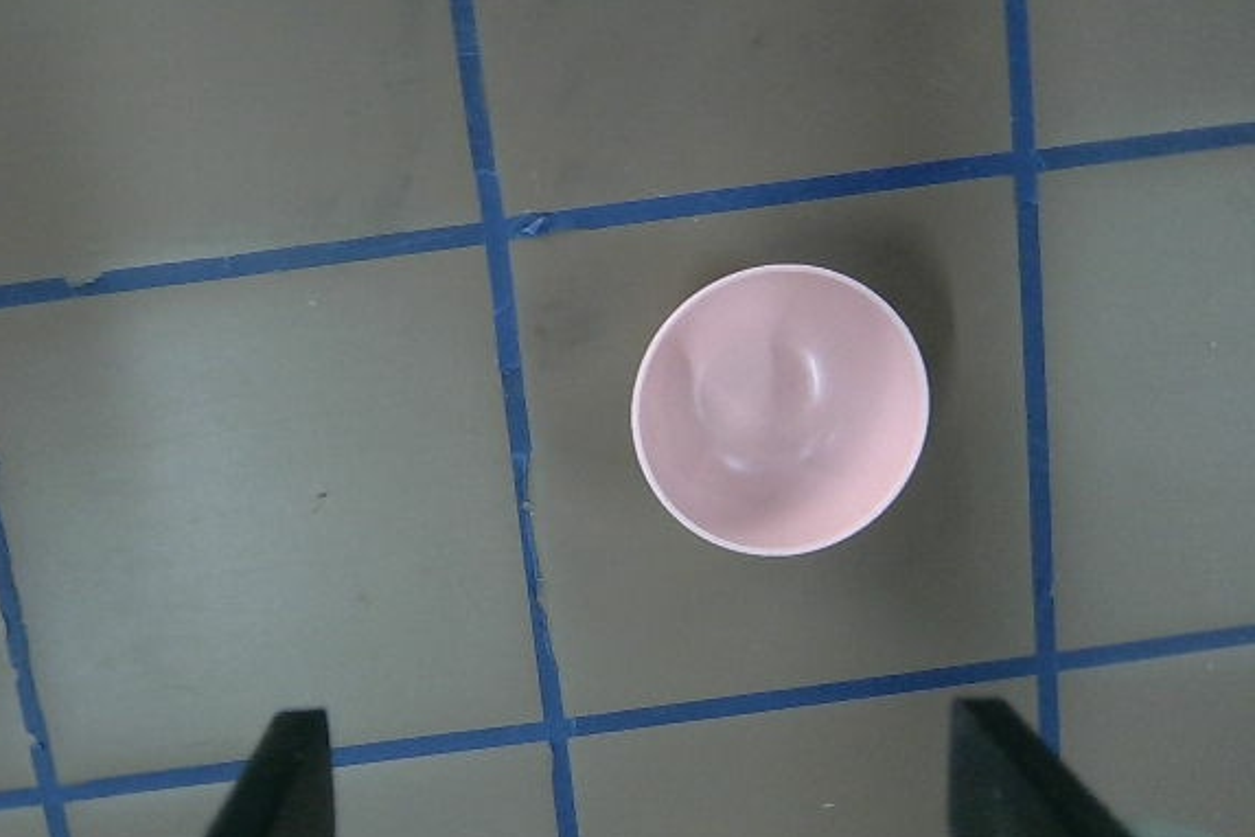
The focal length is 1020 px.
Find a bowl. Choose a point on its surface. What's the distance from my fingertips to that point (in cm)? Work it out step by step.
Where the fingertips would meet: at (634, 729), depth: about 16.0 cm
Bowl: at (780, 393), depth: about 45.8 cm
Ahead = object depth - fingertip depth = 45.8 - 16.0 = 29.8 cm
Right of the fingertips: about 8.8 cm
Down from the fingertips: about -4.4 cm
Distance = sqrt(ahead^2 + right^2 + down^2) = sqrt(29.8^2 + 8.8^2 + (-4.4)^2) = 31.4 cm
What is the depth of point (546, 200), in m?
0.445
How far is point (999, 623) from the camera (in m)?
0.483
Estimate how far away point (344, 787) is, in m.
0.487
